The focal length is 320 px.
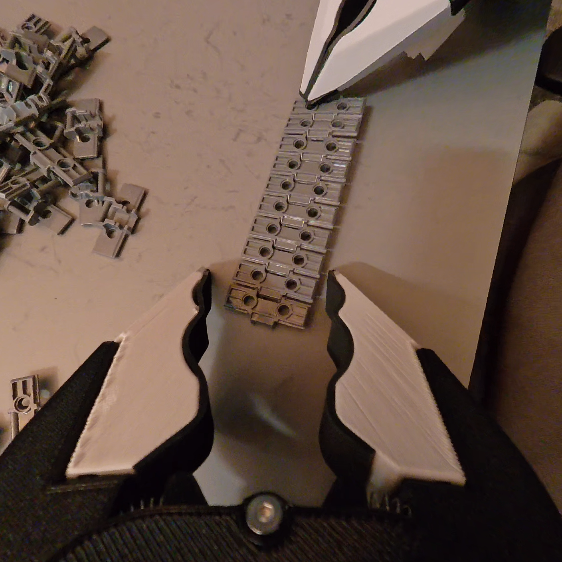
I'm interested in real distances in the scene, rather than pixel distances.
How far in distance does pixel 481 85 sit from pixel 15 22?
0.874 feet

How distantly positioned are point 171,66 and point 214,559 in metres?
0.22

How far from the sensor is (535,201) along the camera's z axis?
17.5cm

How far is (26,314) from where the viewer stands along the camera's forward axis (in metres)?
0.14

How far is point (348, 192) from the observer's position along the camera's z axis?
0.561 ft

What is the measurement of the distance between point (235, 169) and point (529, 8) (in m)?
0.20

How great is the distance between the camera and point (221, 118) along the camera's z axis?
18.1 centimetres

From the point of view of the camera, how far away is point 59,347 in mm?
139

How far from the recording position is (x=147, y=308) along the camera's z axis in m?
0.15

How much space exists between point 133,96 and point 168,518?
20.2 centimetres

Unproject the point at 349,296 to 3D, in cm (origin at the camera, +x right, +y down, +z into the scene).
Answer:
(2.4, 0.6, 11.6)

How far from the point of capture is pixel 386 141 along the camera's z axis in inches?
7.13

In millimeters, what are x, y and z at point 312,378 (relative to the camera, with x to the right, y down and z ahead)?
(14, 44, 141)

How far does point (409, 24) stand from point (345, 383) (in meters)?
0.15

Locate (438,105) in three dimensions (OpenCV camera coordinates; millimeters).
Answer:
(86, -94, 189)

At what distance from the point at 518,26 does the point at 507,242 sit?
0.14 metres

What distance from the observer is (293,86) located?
7.46 inches

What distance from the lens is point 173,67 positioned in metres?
0.19
